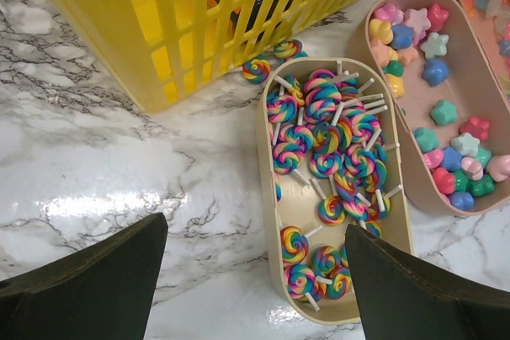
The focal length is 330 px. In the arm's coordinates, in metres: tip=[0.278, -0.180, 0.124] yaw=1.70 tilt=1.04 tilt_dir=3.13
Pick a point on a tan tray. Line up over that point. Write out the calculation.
Tan tray: pixel (470, 87)
Where the gripper would land: (225, 238)
Offset right in the picture ≈ 0.215 m
Offset up in the picture ≈ 0.132 m
Picture right, in the arm's axes = (cos(yaw), sin(yaw)) = (cos(1.70), sin(1.70)) = (-0.129, 0.992)
Picture up, in the arm's axes = (-sin(yaw), cos(yaw)) = (-0.992, -0.129)
Move = offset right × picture right + offset up × picture up = 0.215 × (-0.129, 0.992) + 0.132 × (-0.992, -0.129) = (-0.159, 0.196) m
Goal = tip + move = (0.278, -0.180) + (-0.159, 0.196) = (0.119, 0.016) m
Length of the move = √((-0.159)² + 0.196²) = 0.252 m
Lined up before the move (within 0.02 m)? 0.252 ≥ 0.02, so no
